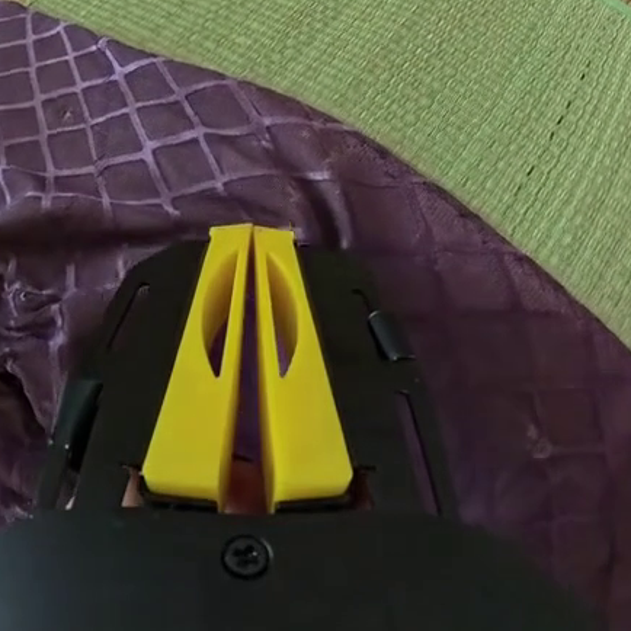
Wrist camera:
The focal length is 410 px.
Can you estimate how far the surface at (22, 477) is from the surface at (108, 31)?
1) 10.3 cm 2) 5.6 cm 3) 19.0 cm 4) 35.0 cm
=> 4)
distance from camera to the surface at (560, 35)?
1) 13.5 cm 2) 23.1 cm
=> 2)
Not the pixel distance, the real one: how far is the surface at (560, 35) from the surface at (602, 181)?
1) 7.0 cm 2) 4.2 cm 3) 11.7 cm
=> 3)
